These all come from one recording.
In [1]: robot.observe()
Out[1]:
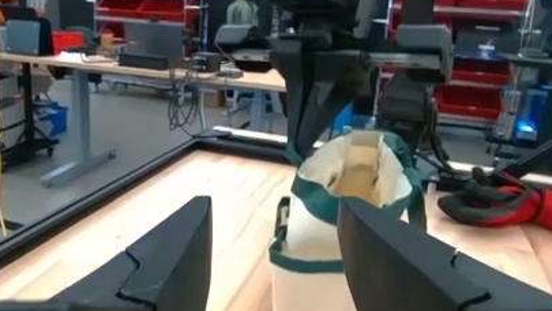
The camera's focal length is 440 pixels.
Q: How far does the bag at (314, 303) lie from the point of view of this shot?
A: Around 11.7 inches.
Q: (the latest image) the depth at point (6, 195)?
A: Its depth is about 95.8 inches.
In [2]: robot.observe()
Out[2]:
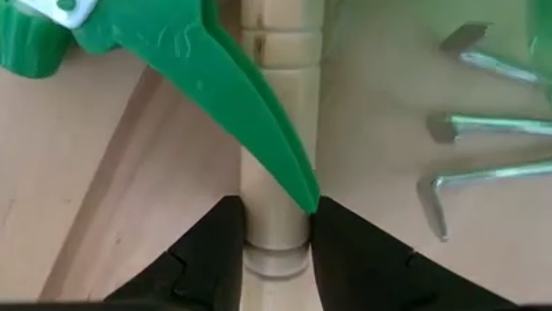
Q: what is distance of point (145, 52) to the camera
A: Depth: 3.0 inches.
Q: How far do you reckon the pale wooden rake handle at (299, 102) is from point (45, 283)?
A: Around 3.5 inches, point to point.
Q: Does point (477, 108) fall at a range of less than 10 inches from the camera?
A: Yep
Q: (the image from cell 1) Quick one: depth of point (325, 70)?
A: Roughly 12.7 inches from the viewpoint.
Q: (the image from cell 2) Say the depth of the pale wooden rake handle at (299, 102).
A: Close to 3.7 inches.
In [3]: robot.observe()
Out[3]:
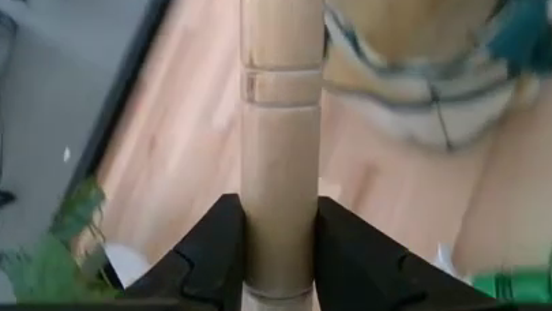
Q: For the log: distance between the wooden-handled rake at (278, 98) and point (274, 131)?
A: About 0.3 inches, straight-line.
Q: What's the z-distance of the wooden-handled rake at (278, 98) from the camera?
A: 3.5 inches from the camera.
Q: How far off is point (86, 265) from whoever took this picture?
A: I'd estimate 14.7 inches.
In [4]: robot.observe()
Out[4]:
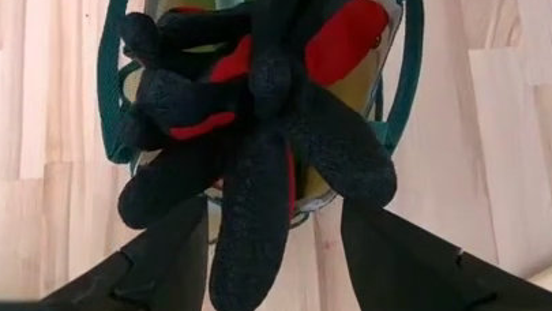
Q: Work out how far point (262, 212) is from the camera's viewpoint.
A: Somewhere near 6.7 inches.
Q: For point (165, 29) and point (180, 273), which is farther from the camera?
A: Point (165, 29) is more distant.
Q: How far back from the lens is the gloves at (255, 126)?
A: Depth: 7.3 inches.
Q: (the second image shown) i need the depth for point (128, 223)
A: 4.5 inches.
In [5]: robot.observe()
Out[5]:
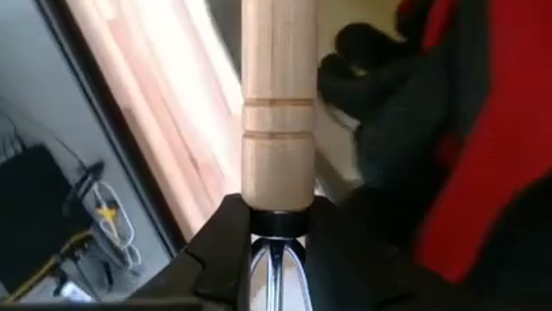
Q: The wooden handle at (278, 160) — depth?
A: It's roughly 3.7 inches from the lens.
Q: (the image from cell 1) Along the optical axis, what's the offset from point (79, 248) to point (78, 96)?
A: It's 93.1 inches deeper.
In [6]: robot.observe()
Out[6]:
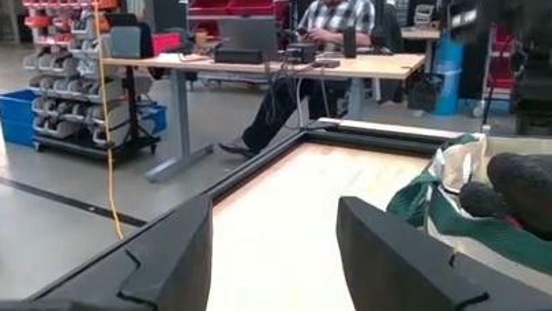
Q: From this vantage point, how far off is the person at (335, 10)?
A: 110.3 inches, roughly.
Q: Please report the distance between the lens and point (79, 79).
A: Roughly 114.5 inches.
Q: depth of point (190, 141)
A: About 126.8 inches from the camera.
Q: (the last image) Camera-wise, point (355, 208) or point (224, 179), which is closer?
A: It's point (355, 208).
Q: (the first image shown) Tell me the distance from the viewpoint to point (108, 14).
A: About 163.0 inches from the camera.
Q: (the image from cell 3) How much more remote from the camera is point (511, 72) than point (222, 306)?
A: Looks like 6.2 inches.
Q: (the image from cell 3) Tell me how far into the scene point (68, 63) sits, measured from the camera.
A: Approximately 83.1 inches.
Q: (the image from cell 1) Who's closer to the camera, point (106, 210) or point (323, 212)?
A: Point (323, 212).
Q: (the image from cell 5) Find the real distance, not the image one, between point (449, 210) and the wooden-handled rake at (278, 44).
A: 1.9 inches
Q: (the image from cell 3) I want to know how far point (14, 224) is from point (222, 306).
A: Close to 88.0 inches.
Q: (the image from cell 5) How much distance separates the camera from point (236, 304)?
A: It's roughly 2.6 inches from the lens.
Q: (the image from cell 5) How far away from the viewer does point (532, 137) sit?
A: About 3.8 inches.
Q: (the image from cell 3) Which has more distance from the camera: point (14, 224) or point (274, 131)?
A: Point (14, 224) is the more distant one.
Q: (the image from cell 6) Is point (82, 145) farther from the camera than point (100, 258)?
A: Yep
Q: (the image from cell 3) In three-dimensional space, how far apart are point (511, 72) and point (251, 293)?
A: ~7.3 inches
